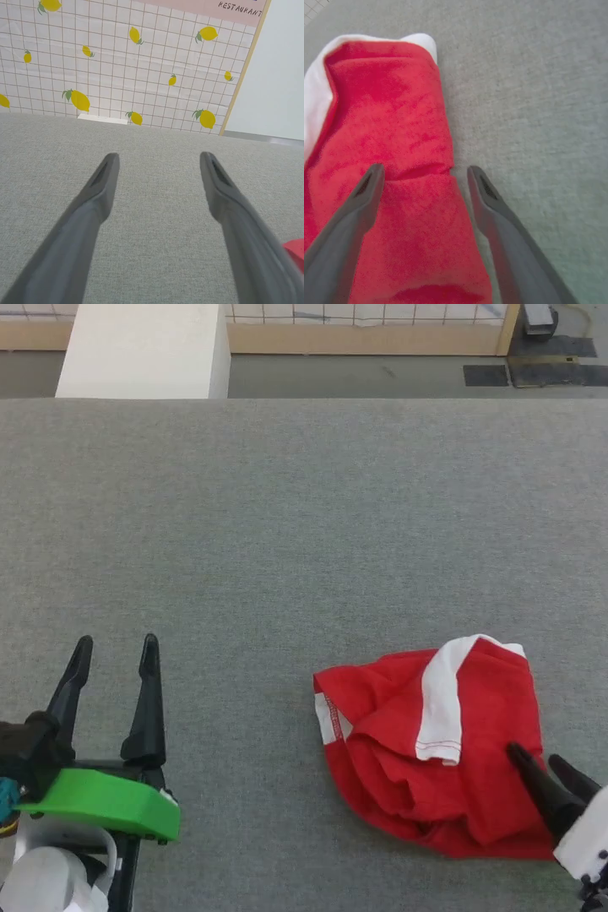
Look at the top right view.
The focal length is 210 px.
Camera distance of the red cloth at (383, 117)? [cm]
12.6cm
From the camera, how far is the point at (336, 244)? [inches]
2.4in
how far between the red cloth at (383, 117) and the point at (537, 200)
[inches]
3.8in
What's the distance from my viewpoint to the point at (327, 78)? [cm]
12.0cm
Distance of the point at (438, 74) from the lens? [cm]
13.7cm
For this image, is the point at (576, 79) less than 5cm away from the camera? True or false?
false
